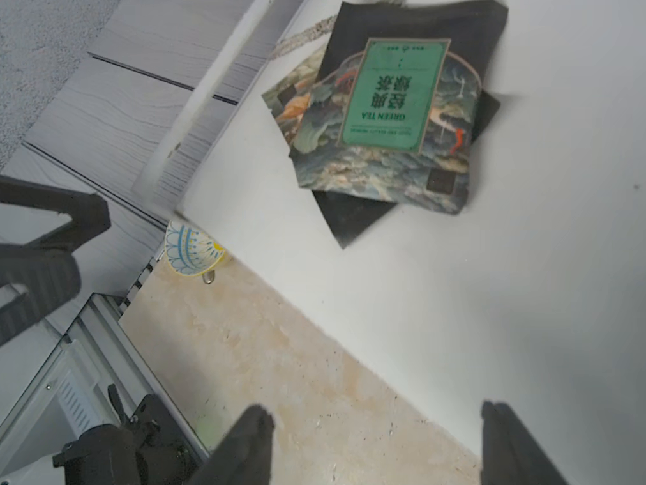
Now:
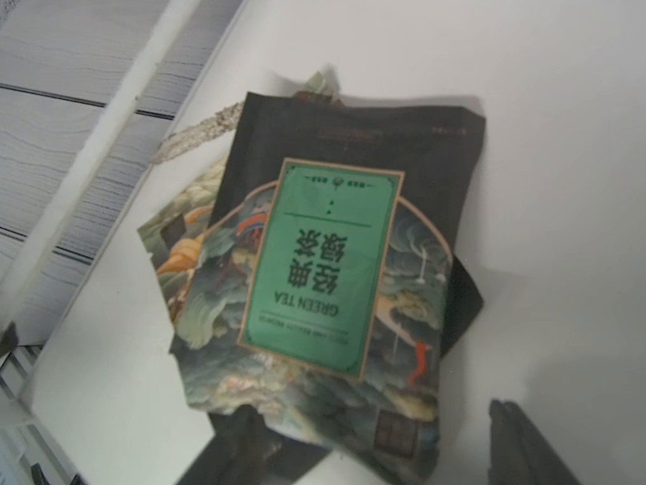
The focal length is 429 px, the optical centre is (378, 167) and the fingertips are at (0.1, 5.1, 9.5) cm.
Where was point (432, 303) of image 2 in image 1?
[467, 107]
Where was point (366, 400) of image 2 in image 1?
[422, 164]
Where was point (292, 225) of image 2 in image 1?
[374, 74]
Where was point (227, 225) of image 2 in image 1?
[327, 82]
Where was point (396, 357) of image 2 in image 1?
[442, 139]
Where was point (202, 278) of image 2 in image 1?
[310, 114]
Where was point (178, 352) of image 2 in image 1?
[294, 156]
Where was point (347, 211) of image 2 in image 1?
[412, 63]
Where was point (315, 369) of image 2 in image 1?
[389, 151]
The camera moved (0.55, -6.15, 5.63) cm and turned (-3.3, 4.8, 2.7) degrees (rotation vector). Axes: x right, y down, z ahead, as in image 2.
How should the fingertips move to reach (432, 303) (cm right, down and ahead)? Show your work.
Same point in image 1: (467, 107)
Lens distortion: small, but non-square pixels can throw off triangulation
Depth by eye ≈ 10.4 cm
Right of the camera ≈ 1.3 cm
Down from the camera ≈ 3.1 cm
From the fingertips = (right, down, depth) − fingertips = (1.3, 3.1, 10.4) − (0.1, 5.1, 9.5) = (1.2, -2.0, 0.9) cm
Would the fingertips close on that exact spot? no
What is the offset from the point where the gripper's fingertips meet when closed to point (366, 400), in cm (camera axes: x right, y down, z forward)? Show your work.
Same point in image 1: (422, 164)
Lens distortion: small
Corrected for the turn = (422, 164) rotated by (3.3, -4.8, -2.7) degrees = (385, 138)
Shift in y = 138 − 400 = -262 px
Pixels from centre = 138 − 167 = -29 px
Depth = (focal length × move down − pixels from centre × move ahead) ÷ shift = (429 × (-6.15) − (-29) × 5.63) ÷ (-262) = (-2638.35 − (-163.27)) ÷ (-262) = -2475.08 ÷ (-262) = 9.4 cm
Right of the camera ≈ -0.3 cm
Down from the camera ≈ 4.8 cm
From the fingertips = (right, down, depth) − fingertips = (-0.3, 4.8, 9.4) − (0.1, 5.1, 9.5) = (-0.4, -0.3, -0.1) cm
Would the fingertips close on that exact spot? yes
